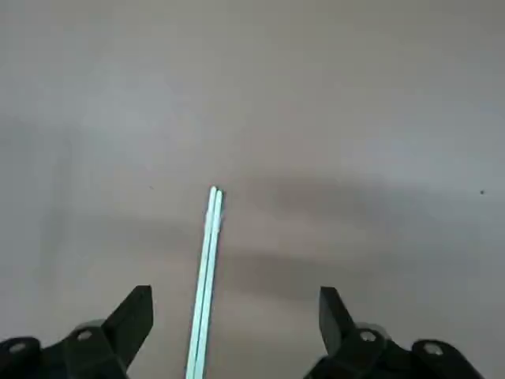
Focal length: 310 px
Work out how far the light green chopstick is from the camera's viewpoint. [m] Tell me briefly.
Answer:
0.288 metres, roughly.
